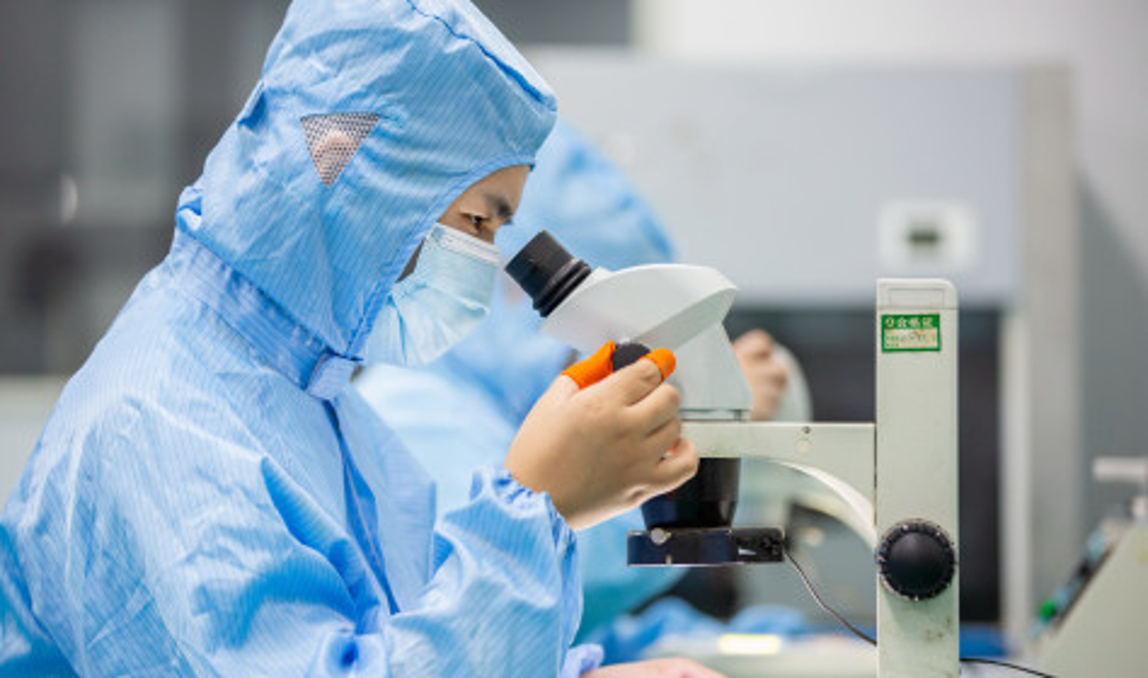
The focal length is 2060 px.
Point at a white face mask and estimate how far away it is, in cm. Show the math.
Position in the image: (434, 299)
Edge pixels: (386, 362), (480, 240)
Span in pixels = √((480 − 386)² + (362 − 240)²) = 154 px
Physical span ≈ 12.8 cm
Depth = focal length × physical span / span in pixels = 2060 × 12.8 / 154 = 171.2 cm
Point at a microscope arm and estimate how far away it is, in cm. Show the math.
Position in the image: (805, 456)
Edge pixels: (686, 422), (875, 480)
Span in pixels = √((875 − 686)² + (480 − 422)²) = 198 px
Physical span ≈ 15.2 cm
Depth = focal length × physical span / span in pixels = 2060 × 15.2 / 198 = 158.1 cm
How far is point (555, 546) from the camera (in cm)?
151.4
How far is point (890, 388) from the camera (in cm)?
157.9
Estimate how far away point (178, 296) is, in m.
1.621
